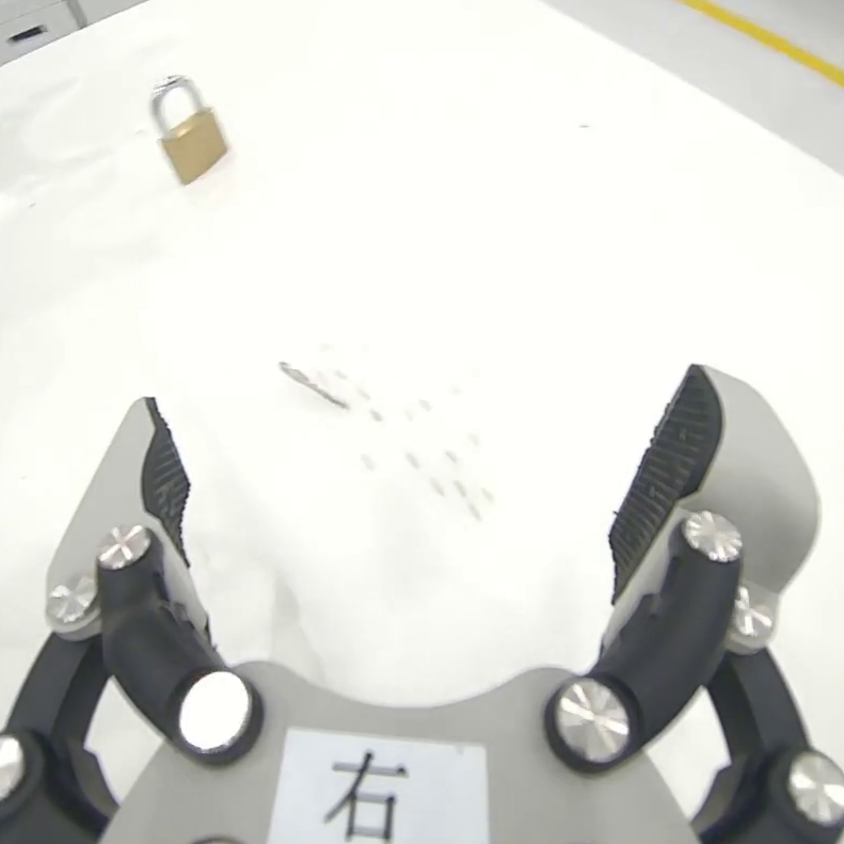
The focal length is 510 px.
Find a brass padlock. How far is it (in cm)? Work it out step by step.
Pixel: (194, 142)
Endpoints: (160, 139), (213, 113)
Size in pixels = √((213 - 160)² + (139 - 113)²) = 59 px
True size ≈ 4.1 cm
Depth = focal length · true size / size in pixels = 510 · 4.1 / 59 = 35.4 cm
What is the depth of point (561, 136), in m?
0.34
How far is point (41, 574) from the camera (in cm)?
23.5
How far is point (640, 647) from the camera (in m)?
0.07
